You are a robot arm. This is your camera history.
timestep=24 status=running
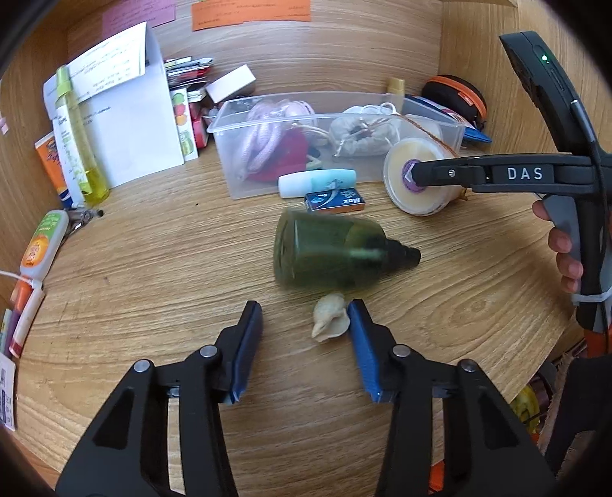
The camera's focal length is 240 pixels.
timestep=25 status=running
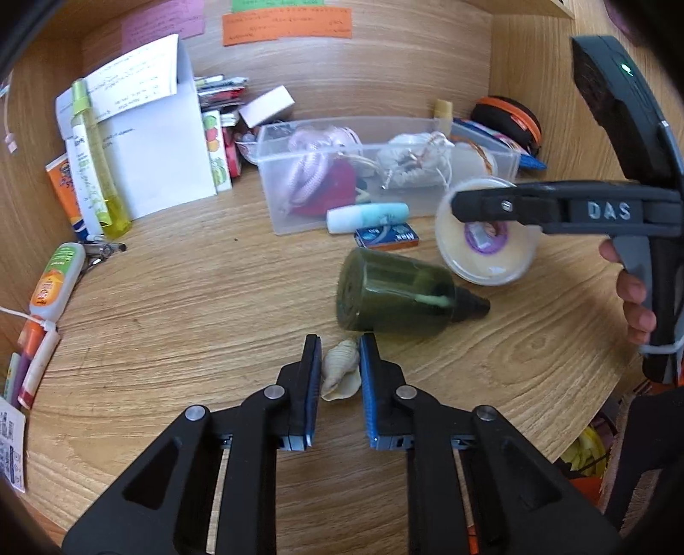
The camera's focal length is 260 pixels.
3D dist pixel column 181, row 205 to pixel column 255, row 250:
17 centimeters
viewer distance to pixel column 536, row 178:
37 centimeters
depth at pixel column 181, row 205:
29 centimeters
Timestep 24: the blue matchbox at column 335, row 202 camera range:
20 centimeters
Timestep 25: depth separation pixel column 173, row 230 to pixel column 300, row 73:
9 centimeters
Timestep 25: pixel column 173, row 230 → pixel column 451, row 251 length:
27 centimeters
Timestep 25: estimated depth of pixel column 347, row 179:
20 centimeters
